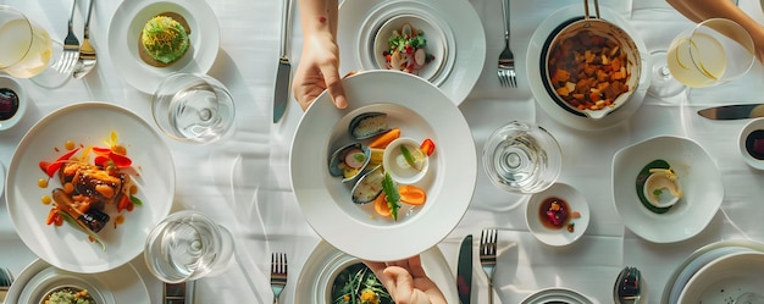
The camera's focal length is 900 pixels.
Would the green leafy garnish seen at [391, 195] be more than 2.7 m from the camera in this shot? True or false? false
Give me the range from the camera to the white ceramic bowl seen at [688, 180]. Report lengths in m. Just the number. 1.41
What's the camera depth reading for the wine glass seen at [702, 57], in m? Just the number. 1.38
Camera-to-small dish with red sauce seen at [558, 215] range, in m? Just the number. 1.42
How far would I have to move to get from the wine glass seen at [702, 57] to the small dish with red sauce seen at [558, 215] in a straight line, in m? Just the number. 0.33
